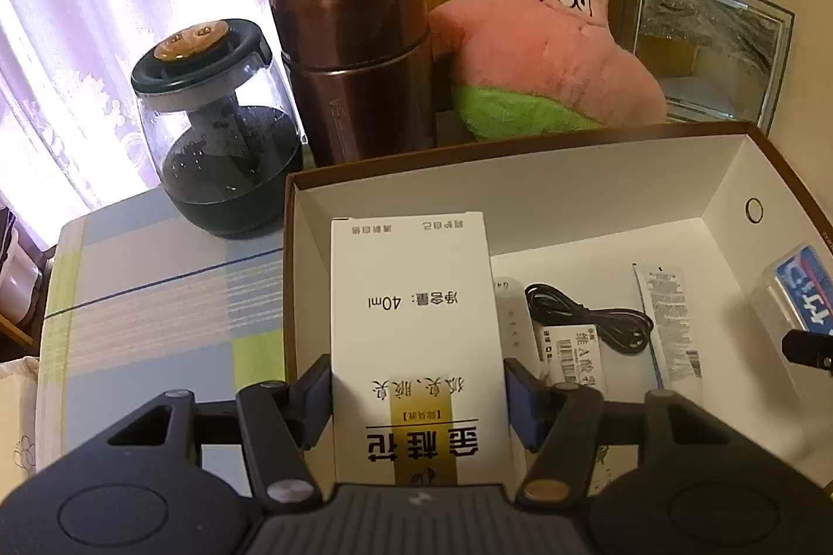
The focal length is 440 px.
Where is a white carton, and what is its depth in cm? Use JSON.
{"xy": [416, 359], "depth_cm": 13.8}
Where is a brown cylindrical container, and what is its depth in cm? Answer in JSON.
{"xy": [351, 14], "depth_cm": 23.9}
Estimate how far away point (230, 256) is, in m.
0.347
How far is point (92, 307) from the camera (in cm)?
31.7
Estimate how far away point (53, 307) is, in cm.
31.7
